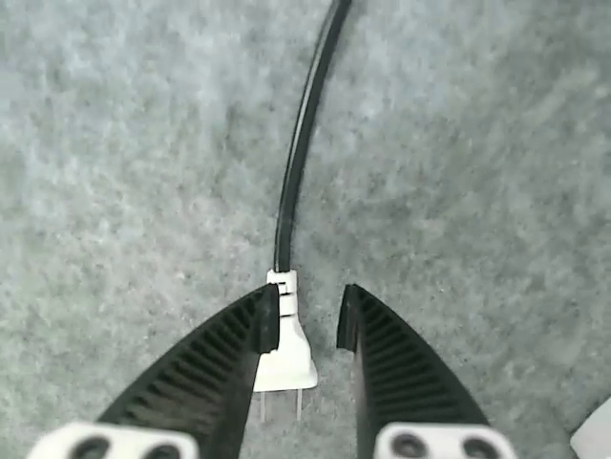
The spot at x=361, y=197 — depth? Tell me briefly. Estimated at 5.4 inches.
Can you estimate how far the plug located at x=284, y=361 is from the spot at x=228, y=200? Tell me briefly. Estimated: 2.2 inches.
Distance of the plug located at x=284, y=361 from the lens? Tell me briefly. Depth: 5.5 inches.
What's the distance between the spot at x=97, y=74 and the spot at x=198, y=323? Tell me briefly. Somewhere around 3.3 inches.
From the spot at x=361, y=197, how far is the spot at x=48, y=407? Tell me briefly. Straight line: 5.2 inches.
